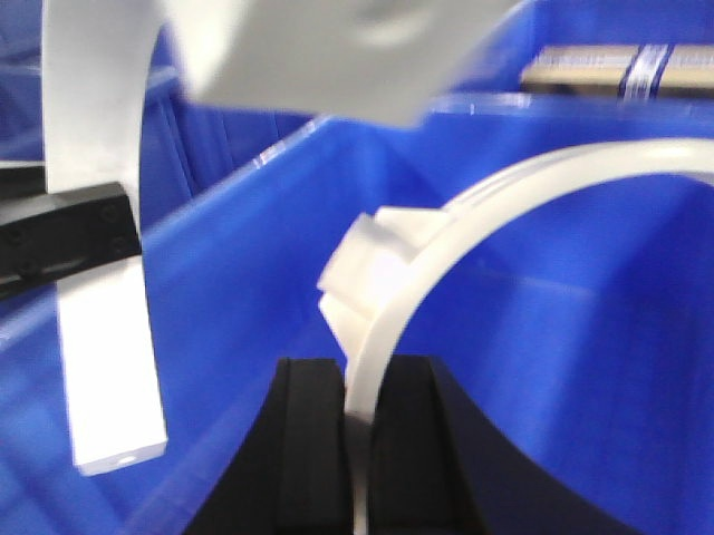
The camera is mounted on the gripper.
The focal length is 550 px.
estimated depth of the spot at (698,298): 422 millimetres.
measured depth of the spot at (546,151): 436 millimetres.
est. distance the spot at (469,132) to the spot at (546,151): 63 millimetres.
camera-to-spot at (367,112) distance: 85 millimetres.
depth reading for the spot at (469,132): 459 millimetres.
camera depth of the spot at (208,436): 395 millimetres.
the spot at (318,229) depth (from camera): 477 millimetres.
